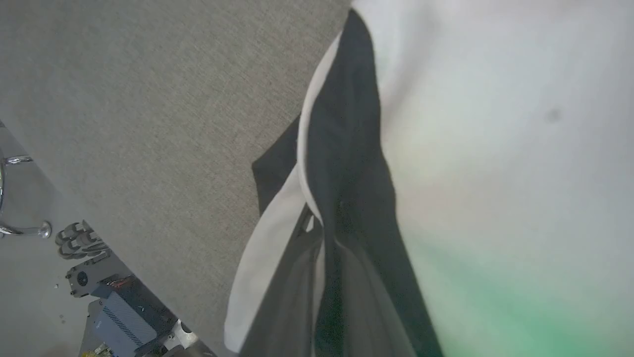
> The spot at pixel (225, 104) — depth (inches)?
Roughly 4.9in.
